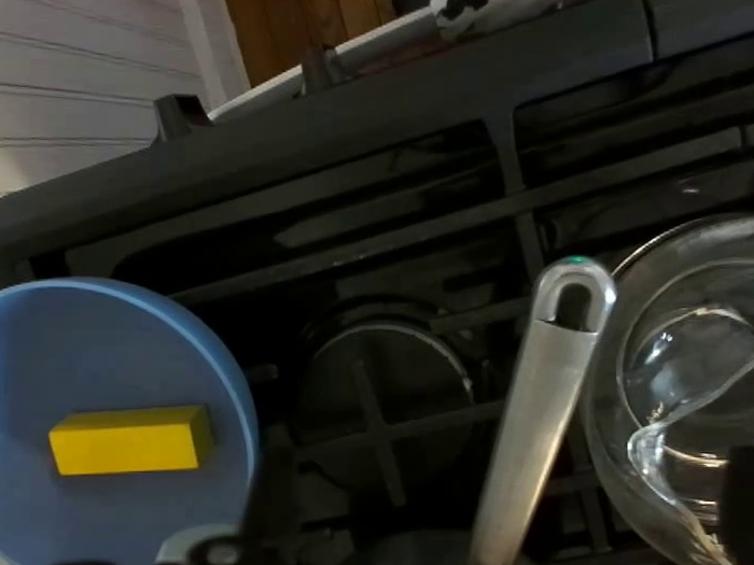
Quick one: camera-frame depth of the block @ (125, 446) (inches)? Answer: 16.7 in.
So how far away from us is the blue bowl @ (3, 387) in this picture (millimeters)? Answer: Around 429 mm.
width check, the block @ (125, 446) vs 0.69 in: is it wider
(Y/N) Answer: Y.
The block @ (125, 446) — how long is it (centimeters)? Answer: It's 8.8 cm long.
